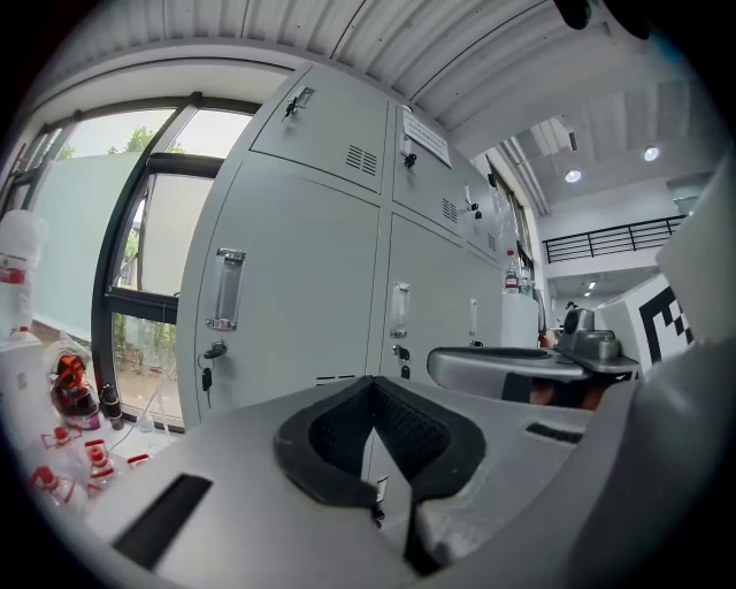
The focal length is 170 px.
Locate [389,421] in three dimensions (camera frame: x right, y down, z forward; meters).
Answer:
(0.012, 0.073, 0.085)

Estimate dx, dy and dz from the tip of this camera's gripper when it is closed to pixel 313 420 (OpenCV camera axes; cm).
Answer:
(-3.0, -0.3, -5.2)

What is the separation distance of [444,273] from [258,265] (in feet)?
1.29

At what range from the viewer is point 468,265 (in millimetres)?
476

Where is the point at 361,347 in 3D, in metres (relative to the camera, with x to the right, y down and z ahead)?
(-0.011, 0.093, 0.287)

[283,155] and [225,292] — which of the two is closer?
[225,292]

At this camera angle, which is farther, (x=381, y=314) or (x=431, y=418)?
(x=381, y=314)

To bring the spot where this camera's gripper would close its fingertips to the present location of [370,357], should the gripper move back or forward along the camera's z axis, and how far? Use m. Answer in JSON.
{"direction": "forward", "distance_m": 0.183}

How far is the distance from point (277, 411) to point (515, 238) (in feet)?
4.42

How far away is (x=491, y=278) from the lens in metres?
0.56

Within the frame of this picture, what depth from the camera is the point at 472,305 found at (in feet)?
1.54

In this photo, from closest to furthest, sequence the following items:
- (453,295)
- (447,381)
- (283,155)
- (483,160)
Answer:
(447,381), (283,155), (453,295), (483,160)

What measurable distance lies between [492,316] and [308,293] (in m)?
0.62

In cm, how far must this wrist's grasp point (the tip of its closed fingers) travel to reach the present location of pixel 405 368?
23.7

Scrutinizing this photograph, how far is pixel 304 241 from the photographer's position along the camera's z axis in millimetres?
251

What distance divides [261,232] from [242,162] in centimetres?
13.4

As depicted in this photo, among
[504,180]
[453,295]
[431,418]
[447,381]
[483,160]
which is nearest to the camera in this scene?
[431,418]

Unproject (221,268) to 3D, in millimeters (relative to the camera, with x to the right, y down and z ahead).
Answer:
(-197, -33, 191)

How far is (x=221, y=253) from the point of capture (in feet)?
0.63

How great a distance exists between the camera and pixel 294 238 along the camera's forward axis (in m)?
0.24

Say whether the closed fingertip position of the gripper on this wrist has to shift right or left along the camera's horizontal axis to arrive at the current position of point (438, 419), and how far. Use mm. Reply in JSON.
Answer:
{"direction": "right", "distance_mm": 21}

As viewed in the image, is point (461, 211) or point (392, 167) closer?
point (392, 167)

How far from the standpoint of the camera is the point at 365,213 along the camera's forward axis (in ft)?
1.01

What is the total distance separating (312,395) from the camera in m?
0.08

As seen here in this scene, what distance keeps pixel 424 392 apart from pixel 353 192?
33.0 cm

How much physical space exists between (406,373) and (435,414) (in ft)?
0.90

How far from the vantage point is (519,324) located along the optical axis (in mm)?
591
